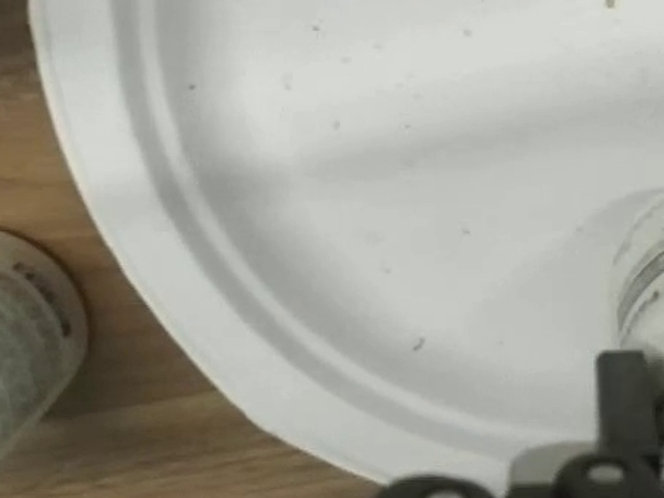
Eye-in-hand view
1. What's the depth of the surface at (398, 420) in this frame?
~9.9 inches
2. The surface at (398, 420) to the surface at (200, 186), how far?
~2.7 inches
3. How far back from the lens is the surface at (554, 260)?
~9.7 inches
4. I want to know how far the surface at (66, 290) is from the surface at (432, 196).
~3.4 inches
